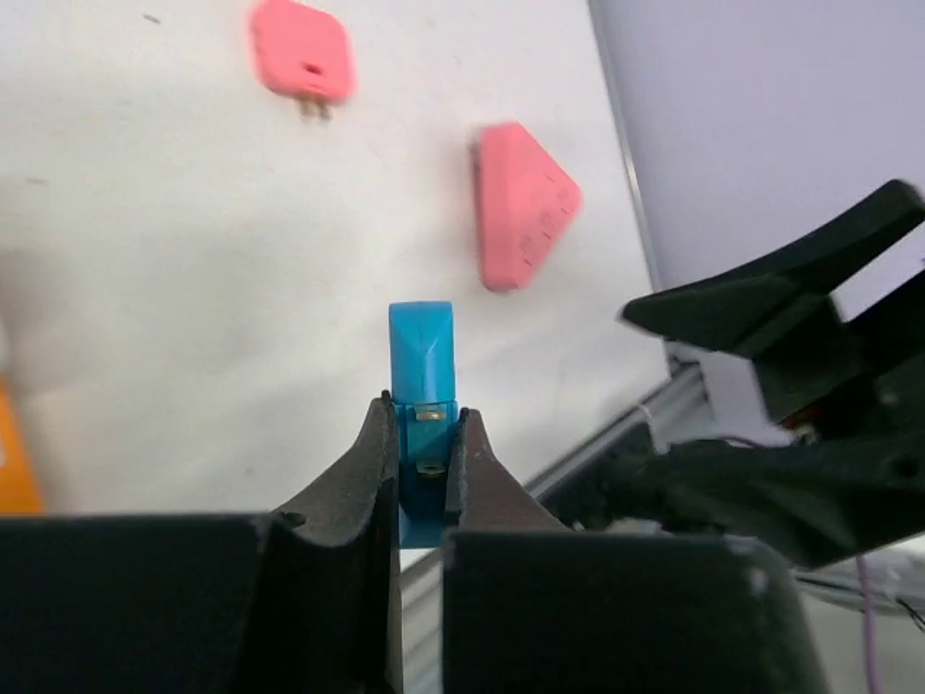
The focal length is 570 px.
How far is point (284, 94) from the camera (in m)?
0.365
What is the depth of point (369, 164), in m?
0.410
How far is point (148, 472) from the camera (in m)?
0.289
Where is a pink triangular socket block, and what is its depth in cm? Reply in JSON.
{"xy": [528, 198], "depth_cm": 47.9}
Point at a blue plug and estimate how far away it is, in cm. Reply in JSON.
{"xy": [419, 324], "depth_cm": 13.8}
